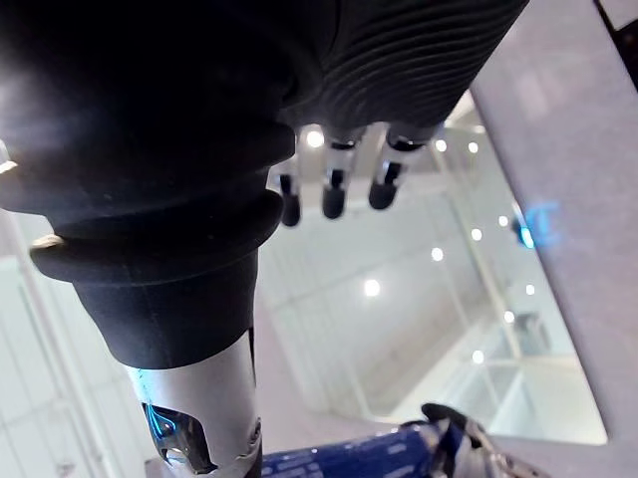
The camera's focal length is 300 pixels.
Looking at the spot at (402, 80) and the spot at (591, 328), the one further back is the spot at (591, 328).
Out of the spot at (85, 294) and the spot at (627, 376), closest to the camera is the spot at (85, 294).
The distance separating the spot at (591, 328) and the spot at (594, 176) is roughly 18.8cm.
Depth comparison of the spot at (588, 133) and the spot at (575, 369): the farther is the spot at (575, 369).
The distance between the camera and the spot at (594, 176) comes out to 33.4cm.
In the real scene, the spot at (575, 369) and the spot at (627, 376) are separated by 5.2cm, point to point.
The distance separating the spot at (402, 80) and the spot at (588, 133) is roughly 39.3cm.
